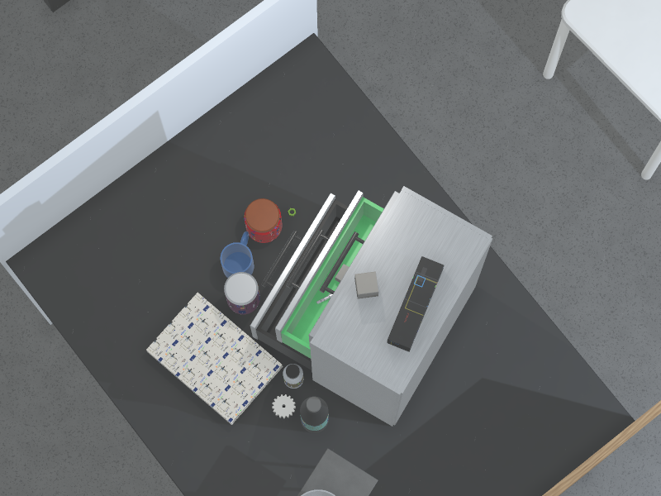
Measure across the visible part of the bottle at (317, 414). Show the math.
True size ≈ 5.8 cm
Edge pixels: (301, 414), (328, 414)
Size in pixels = 328 - 301 = 27 px
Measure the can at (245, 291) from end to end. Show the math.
True size ≈ 7.1 cm
Edge pixels: (225, 297), (257, 289)
Size in pixels = √((257 - 225)² + (297 - 289)²) = 33 px
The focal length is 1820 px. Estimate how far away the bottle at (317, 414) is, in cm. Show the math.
Distance from the camera = focal length · true size / size in pixels = 1820 · 5.8 / 27 = 391.0 cm
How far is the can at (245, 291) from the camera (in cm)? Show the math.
Distance from the camera = focal length · true size / size in pixels = 1820 · 7.1 / 33 = 391.6 cm
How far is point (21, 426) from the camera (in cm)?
471.8
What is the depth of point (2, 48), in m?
4.955
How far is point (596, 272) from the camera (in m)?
4.809
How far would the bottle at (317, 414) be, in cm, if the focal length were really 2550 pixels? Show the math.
Distance from the camera = focal length · true size / size in pixels = 2550 · 5.8 / 27 = 547.8 cm
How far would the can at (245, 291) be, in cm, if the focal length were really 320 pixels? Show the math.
Distance from the camera = focal length · true size / size in pixels = 320 · 7.1 / 33 = 68.8 cm
